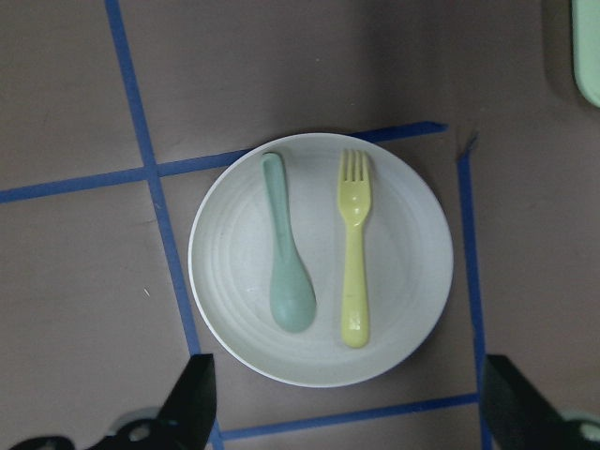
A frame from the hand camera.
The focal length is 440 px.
Give an estimate of the distance between the point at (287, 38) and the fork seen at (354, 254). Give it in cm. Just the number.
17.0
Quick one: depth of the point at (287, 38) (cm)? Just the number.
32.1
What distance is the fork seen at (354, 254) from the camera at (cm)? Just the number.
34.6
Depth reading at the point at (164, 355) (cm)? Just the number.
38.2
depth from camera for the point at (457, 378)
Give it in cm. Just the number.
39.4
Estimate depth: the point at (37, 142). Give it in cm. Just the number.
33.4
How far does the point at (262, 357) lie from the point of view of this shot (cm)? Just the number.
37.7
